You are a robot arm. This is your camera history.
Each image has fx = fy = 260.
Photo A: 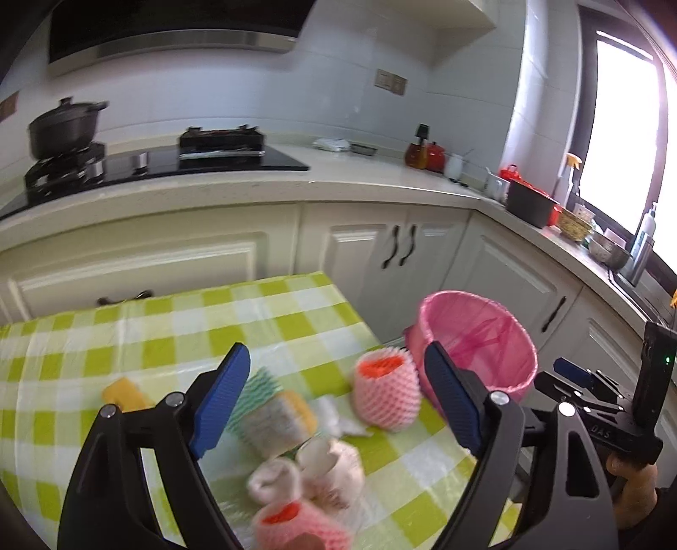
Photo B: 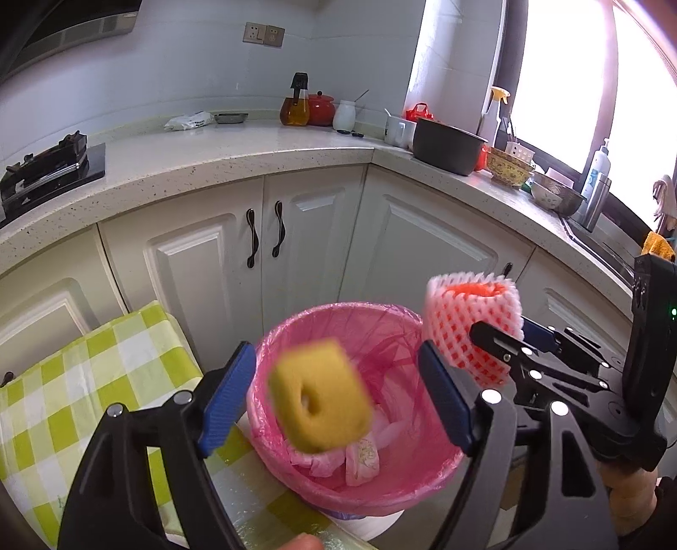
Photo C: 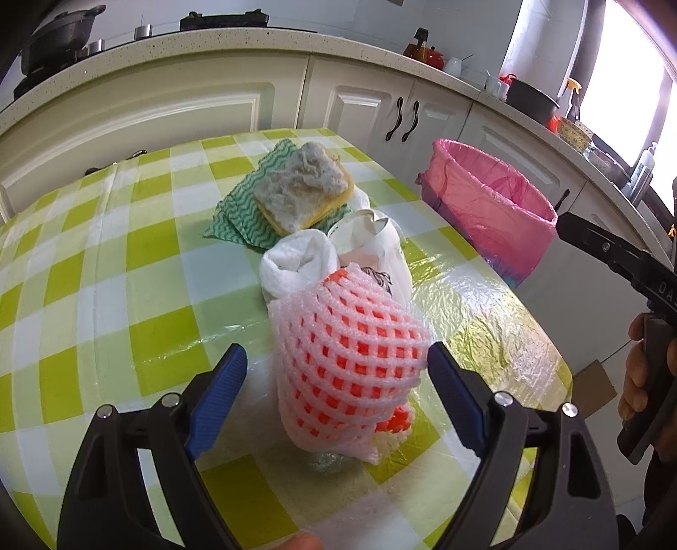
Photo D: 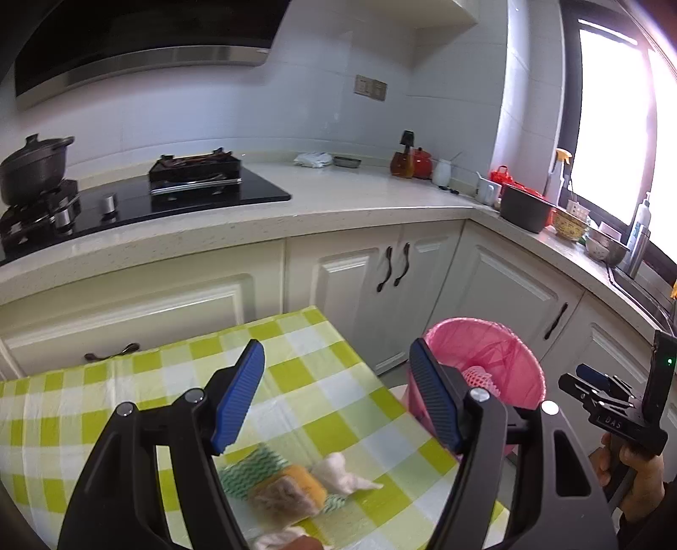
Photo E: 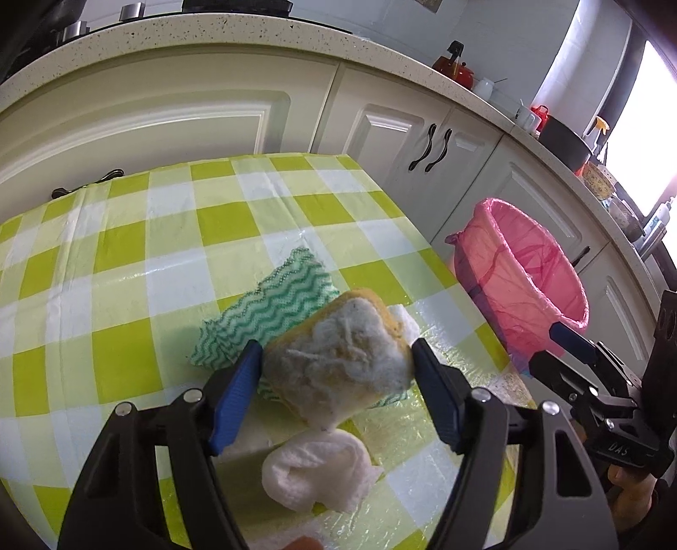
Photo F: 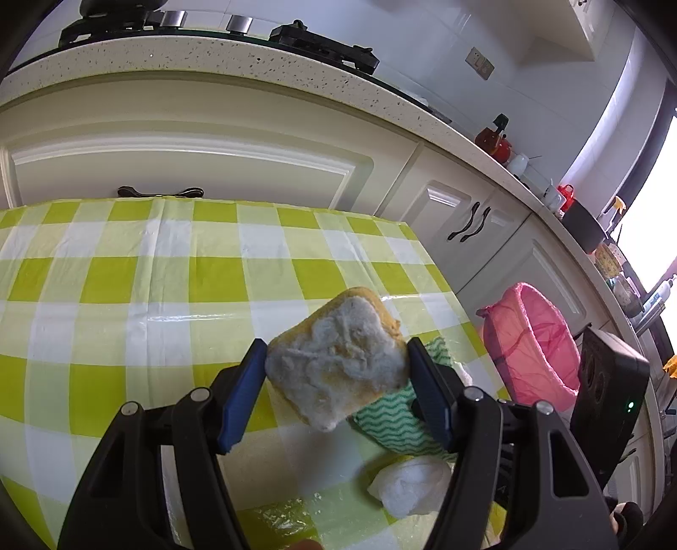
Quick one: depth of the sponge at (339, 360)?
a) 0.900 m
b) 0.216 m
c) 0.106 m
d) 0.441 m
c
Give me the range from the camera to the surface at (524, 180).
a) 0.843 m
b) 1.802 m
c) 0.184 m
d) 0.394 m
a
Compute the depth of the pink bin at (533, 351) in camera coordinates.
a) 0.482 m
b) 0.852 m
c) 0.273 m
c
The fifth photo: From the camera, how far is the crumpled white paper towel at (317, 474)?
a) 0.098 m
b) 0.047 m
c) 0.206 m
a
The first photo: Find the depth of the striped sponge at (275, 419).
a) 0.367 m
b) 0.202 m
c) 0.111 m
b
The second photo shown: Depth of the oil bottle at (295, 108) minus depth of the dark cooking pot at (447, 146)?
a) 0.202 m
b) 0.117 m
a
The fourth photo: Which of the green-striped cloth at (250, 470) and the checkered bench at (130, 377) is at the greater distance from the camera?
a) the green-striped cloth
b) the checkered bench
b
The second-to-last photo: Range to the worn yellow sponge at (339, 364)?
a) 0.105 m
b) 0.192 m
a
